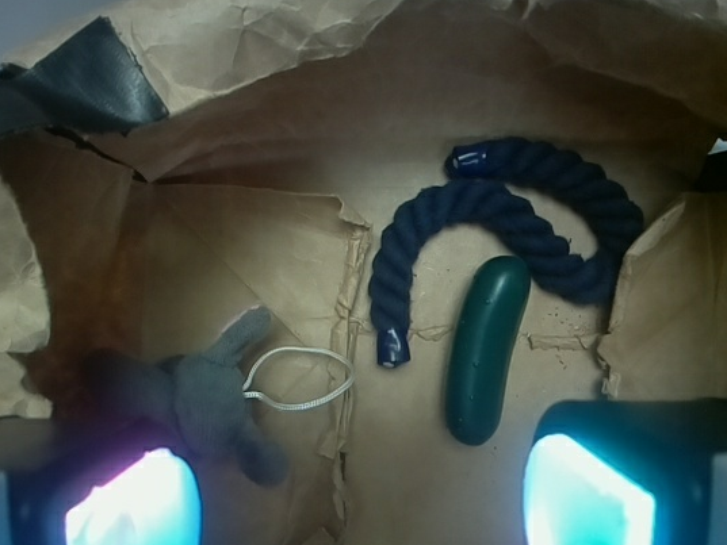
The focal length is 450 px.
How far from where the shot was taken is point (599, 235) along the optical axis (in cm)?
18.4

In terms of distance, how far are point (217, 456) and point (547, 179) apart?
0.521ft

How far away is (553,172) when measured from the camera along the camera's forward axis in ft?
0.574

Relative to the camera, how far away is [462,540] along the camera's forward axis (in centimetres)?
17.7

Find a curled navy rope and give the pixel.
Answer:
(504, 223)

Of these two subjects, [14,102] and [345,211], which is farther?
[345,211]

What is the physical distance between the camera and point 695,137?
0.568 feet

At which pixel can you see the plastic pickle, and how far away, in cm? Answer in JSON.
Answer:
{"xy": [488, 348], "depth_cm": 16.3}

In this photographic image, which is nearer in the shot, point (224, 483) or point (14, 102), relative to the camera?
point (14, 102)

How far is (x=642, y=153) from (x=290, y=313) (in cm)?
15.7

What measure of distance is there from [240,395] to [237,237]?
0.069 meters

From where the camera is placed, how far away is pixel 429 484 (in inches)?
7.05

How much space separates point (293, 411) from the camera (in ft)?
0.580

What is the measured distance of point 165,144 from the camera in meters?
0.158

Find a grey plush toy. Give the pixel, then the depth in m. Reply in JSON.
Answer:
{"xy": [205, 392], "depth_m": 0.147}

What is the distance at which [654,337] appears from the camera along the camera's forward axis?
18.1 centimetres

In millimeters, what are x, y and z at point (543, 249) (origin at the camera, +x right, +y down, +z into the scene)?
(69, -9, 174)

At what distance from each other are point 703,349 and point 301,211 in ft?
0.578

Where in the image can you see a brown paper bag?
[267,41]

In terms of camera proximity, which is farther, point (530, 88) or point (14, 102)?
point (530, 88)

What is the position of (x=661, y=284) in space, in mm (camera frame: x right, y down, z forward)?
(120, 5, 179)
